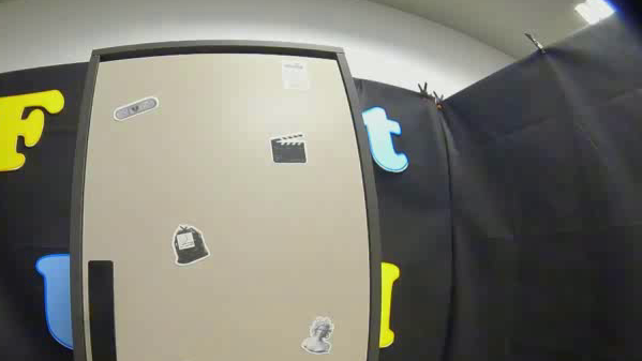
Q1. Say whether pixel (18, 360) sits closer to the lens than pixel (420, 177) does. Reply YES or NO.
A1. YES.

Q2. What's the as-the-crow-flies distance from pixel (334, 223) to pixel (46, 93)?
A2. Somewhere around 945 mm.

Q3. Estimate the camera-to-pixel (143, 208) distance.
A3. Around 392 mm.

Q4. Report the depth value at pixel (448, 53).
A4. Pixel (448, 53) sits about 1753 mm away.

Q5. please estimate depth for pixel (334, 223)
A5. 458 mm or so.

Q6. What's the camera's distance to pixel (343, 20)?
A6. Around 1553 mm.

